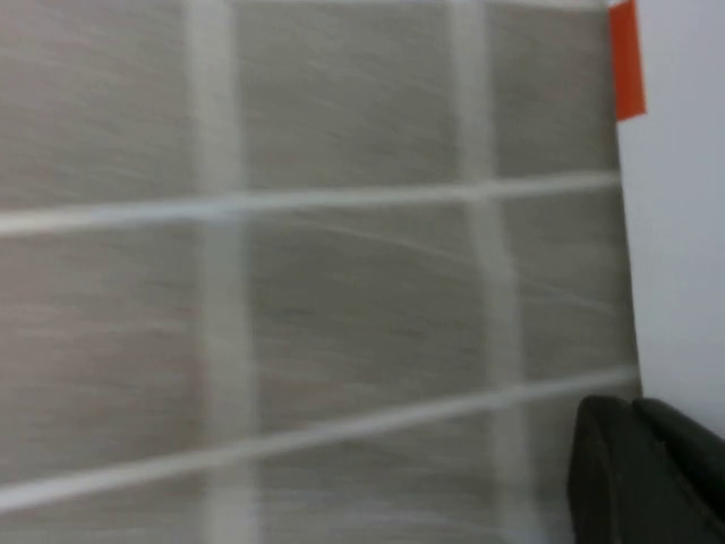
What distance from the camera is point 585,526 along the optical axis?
10.5 centimetres

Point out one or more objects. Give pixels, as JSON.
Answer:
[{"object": "grey checked tablecloth", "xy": [341, 285]}]

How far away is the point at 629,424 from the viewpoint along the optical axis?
0.101m

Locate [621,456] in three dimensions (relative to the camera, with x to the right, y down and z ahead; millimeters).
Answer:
(35, 23, 91)

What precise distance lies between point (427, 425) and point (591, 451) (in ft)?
0.105

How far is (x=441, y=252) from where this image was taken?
13.1cm

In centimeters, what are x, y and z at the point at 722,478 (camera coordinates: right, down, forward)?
(4.5, 2.5, 8.6)

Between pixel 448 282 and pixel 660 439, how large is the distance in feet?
0.155

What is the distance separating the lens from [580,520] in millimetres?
108

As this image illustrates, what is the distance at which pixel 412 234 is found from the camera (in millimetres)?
130

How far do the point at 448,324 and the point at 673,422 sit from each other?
0.139 ft

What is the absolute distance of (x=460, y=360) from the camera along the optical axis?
0.129 meters

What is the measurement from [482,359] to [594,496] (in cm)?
3.6

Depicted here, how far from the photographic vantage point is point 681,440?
0.316 feet

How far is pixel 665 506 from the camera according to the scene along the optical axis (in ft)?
0.260
